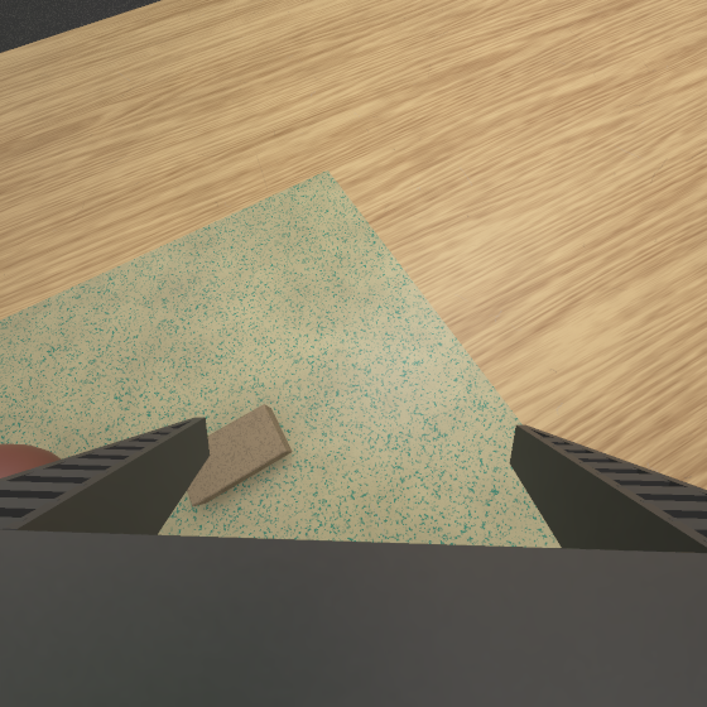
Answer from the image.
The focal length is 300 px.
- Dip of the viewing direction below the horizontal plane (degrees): 70
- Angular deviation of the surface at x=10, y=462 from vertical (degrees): 27
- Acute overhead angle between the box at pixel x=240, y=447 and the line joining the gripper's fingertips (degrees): 32
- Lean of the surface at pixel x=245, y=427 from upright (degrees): 90
